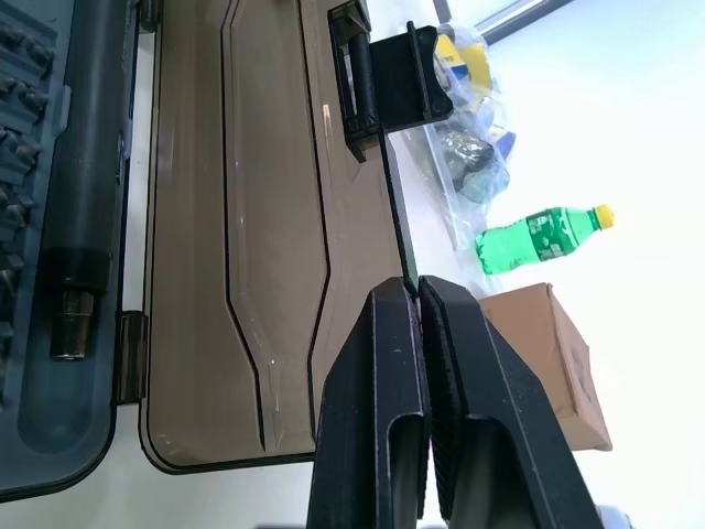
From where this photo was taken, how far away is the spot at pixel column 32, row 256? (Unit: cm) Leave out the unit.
14

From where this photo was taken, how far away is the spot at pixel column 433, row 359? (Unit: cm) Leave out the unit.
7

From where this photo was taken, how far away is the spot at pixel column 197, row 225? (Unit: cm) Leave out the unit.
16

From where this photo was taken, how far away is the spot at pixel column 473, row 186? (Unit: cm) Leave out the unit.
54

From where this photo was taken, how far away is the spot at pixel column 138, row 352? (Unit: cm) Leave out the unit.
15

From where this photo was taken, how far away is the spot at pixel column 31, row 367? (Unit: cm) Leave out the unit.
13

